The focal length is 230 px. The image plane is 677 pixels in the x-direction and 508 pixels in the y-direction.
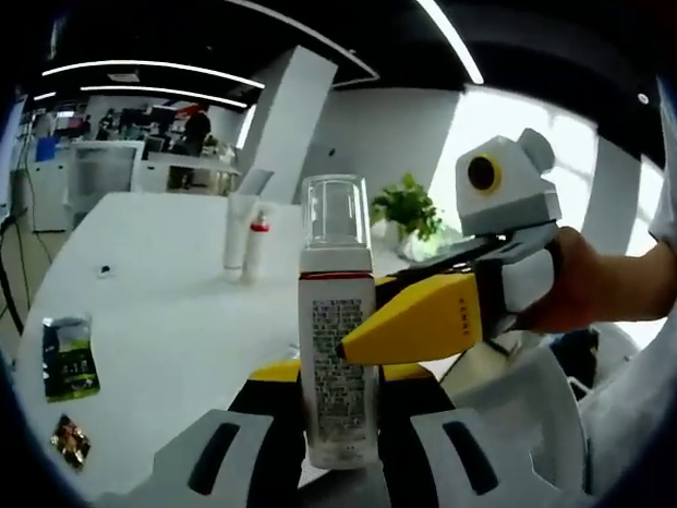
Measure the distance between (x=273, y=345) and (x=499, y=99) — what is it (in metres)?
3.00

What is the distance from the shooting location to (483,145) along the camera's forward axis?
0.12 meters

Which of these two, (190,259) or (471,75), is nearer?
(190,259)

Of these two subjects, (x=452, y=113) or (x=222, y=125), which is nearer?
(x=452, y=113)

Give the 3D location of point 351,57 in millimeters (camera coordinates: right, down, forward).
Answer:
(153, -2609, 2239)

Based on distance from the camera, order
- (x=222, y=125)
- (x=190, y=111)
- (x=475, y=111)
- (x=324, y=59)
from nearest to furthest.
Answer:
1. (x=475, y=111)
2. (x=324, y=59)
3. (x=190, y=111)
4. (x=222, y=125)

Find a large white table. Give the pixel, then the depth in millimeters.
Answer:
[155, 319], 273 millimeters

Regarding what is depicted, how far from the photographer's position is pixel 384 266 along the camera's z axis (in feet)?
2.70

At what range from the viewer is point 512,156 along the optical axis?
10.3cm

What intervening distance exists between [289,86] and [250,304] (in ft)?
9.62

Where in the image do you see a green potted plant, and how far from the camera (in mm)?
[409, 210], 1078 mm

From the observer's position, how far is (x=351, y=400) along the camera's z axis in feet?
0.24

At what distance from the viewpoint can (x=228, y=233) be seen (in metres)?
0.41

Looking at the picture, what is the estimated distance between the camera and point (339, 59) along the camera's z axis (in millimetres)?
2462

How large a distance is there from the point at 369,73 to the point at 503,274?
3792mm

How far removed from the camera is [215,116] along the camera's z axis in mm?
4338

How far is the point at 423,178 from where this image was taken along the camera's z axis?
2448 millimetres

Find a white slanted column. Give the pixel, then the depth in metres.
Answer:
(280, 123), 2.517 metres

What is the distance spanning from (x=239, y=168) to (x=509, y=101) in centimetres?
350.7

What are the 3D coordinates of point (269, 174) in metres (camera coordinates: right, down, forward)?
(-0.607, -0.694, 1.893)
